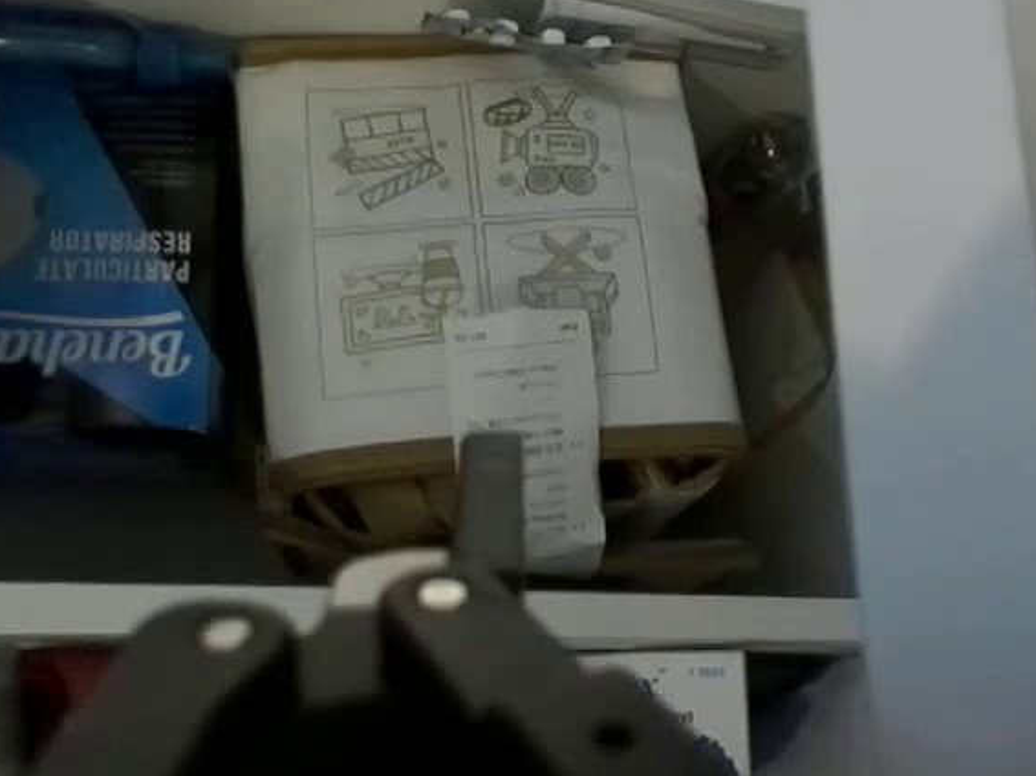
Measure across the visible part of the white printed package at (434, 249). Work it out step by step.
True span ≈ 18.1 cm
Edge pixels: (250, 265), (706, 227)
Span in the image = √((706 − 250)² + (265 − 227)²) = 458 px
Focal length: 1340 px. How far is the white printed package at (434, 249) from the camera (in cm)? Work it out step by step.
Distance = focal length × true span ÷ span in the image = 1340 × 18.1 ÷ 458 = 53.0 cm
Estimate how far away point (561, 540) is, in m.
0.49
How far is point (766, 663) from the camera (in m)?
0.53
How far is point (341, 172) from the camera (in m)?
0.53
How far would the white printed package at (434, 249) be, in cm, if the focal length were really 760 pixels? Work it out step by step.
Distance = focal length × true span ÷ span in the image = 760 × 18.1 ÷ 458 = 30.0 cm
